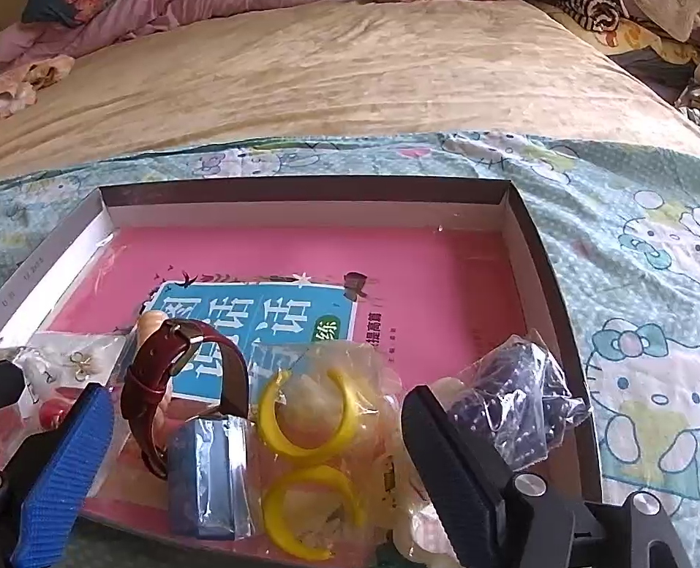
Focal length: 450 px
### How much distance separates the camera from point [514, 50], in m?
Around 0.679 m.

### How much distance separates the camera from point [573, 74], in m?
Around 0.591 m.

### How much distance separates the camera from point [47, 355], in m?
Around 0.172 m.

